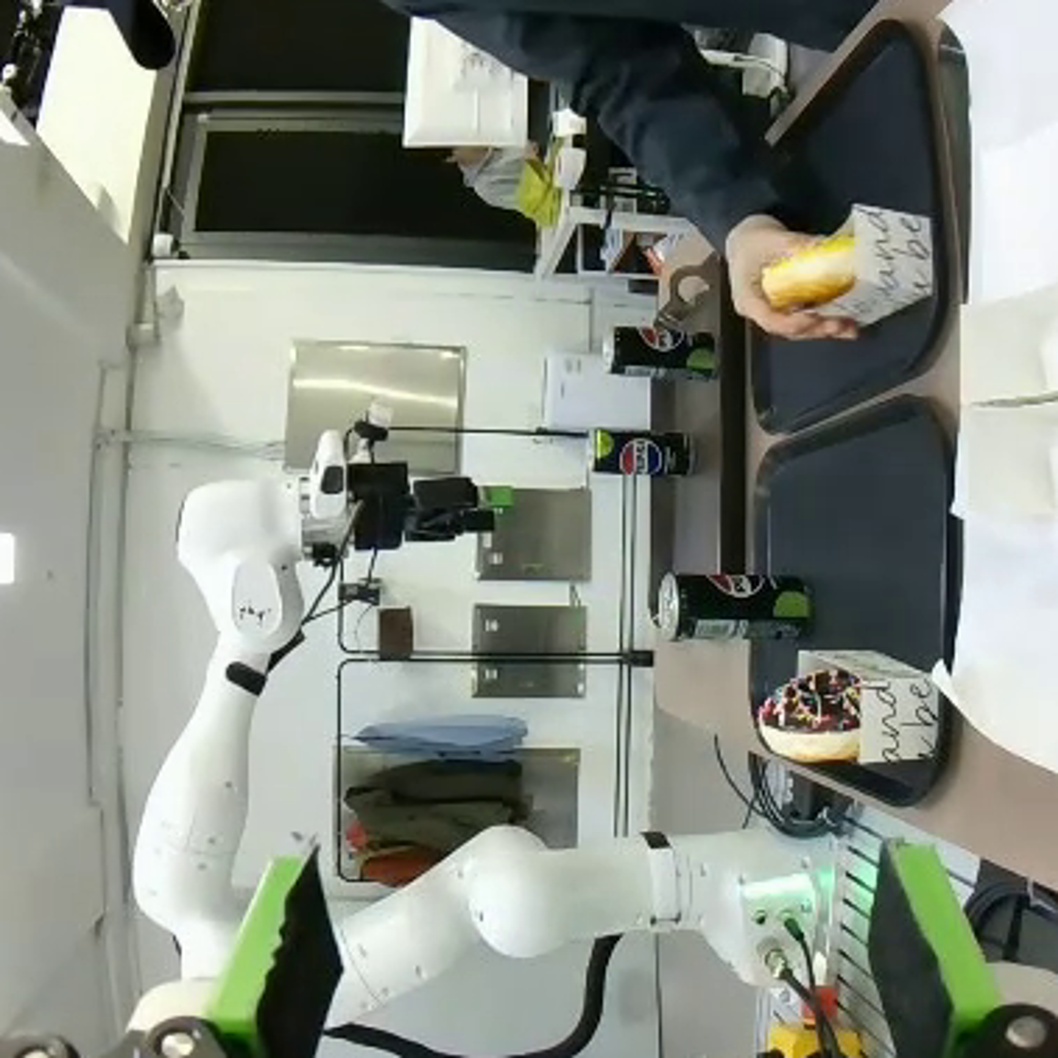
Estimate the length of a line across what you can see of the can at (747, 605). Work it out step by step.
True span ≈ 12.4 cm
Edges: (657, 605), (810, 605)
Span in the image = 810 - 657 = 153 px
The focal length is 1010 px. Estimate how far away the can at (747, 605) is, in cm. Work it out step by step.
Distance = focal length · true span / span in the image = 1010 · 12.4 / 153 = 81.9 cm
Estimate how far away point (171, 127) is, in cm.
405.4
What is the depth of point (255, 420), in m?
4.239
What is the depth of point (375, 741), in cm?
399.1
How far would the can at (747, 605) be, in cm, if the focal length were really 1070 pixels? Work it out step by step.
Distance = focal length · true span / span in the image = 1070 · 12.4 / 153 = 86.7 cm
